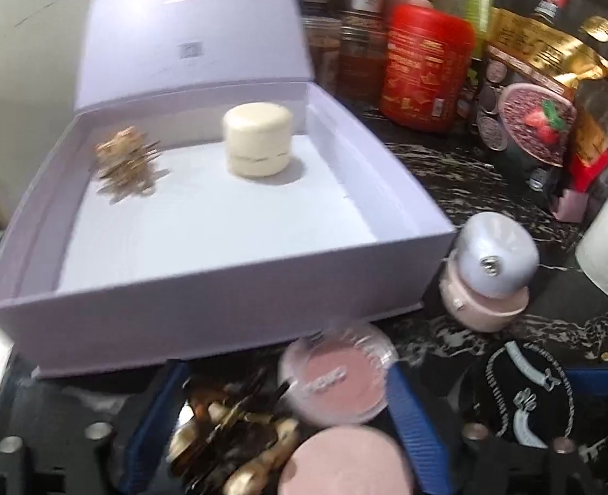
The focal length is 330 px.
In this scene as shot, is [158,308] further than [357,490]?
Yes

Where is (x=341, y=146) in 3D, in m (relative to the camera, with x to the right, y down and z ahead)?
(0.030, -0.080, 0.254)

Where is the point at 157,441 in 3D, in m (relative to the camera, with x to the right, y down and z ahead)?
(-0.040, 0.053, 0.073)

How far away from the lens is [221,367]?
15.0cm

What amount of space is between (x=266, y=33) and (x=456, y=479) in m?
0.357

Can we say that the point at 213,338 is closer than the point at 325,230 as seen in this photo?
Yes

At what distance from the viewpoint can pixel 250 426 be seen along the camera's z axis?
0.365 feet

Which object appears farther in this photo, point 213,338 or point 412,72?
point 412,72

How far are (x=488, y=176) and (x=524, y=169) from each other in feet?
0.147

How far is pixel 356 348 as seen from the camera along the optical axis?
15.4cm

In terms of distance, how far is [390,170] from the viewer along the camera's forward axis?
0.195 m

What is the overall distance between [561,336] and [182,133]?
362mm

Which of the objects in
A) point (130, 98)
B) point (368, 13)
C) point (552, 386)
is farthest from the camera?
point (368, 13)

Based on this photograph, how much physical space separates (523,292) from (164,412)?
0.197 metres

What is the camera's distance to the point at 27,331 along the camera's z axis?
0.342 ft

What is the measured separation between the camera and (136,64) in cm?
24.9

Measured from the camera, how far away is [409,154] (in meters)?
0.328

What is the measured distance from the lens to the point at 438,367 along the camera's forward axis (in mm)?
159

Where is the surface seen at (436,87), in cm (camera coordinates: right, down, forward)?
(15.3, -18.6, 32.8)

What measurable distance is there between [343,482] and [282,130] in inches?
8.95

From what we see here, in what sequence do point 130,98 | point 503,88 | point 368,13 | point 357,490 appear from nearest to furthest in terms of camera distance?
point 357,490 < point 130,98 < point 503,88 < point 368,13

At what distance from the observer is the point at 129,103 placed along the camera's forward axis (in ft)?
0.818

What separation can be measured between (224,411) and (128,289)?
0.057 m
